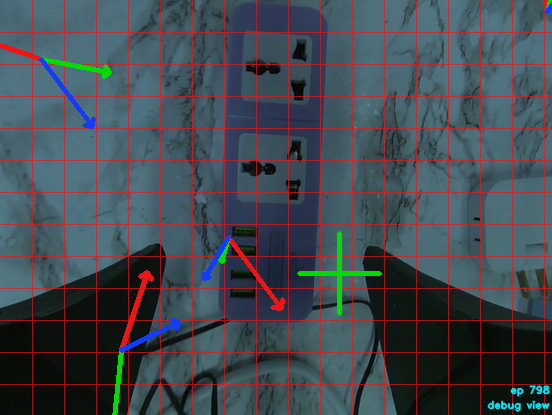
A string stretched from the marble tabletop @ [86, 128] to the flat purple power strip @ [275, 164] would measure 11 cm.
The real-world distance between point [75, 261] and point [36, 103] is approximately 9 cm.
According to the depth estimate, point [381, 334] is 13 cm from the camera.
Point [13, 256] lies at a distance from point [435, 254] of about 25 cm.
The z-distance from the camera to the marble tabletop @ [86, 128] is 19 cm.
